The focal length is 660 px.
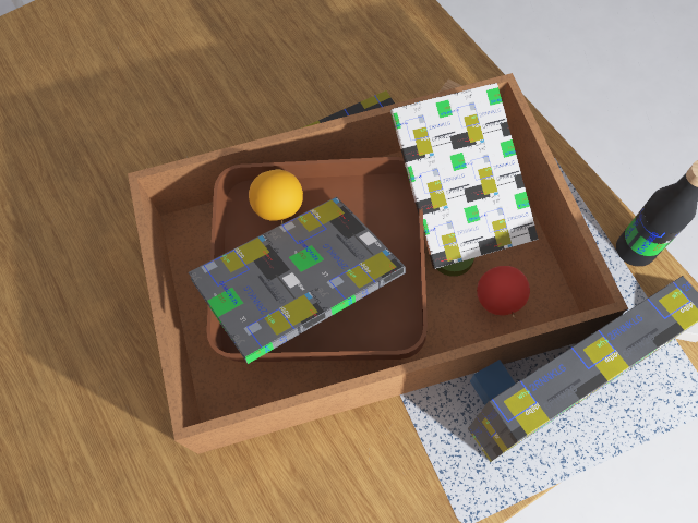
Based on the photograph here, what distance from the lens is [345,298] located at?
33.51 inches

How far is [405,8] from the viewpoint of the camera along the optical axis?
123.9 cm

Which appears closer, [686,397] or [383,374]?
[383,374]

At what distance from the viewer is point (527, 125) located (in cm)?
98.9

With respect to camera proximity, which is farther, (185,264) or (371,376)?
(185,264)

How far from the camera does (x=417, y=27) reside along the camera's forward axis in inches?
48.00

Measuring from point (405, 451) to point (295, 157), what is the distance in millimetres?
470

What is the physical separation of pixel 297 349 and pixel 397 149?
1.263 feet

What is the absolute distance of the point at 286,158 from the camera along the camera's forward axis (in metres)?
1.031

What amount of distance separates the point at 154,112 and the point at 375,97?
391mm

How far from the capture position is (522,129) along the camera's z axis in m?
1.009

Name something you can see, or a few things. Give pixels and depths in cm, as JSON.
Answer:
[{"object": "bottle", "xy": [664, 216], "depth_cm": 88.6}, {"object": "box", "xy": [587, 367], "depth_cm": 76.8}, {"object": "book", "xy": [295, 277], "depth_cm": 87.7}, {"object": "block", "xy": [492, 381], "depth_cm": 90.9}]

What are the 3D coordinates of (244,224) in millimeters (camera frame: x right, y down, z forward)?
(-155, -54, 987)

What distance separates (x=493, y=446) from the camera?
84.5cm

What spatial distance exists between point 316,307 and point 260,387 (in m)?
0.188

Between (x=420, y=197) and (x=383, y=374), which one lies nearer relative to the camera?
(x=383, y=374)

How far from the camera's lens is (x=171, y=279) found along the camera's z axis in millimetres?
1018

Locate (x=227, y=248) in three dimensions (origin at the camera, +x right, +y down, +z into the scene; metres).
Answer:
(-0.180, -0.018, 0.980)
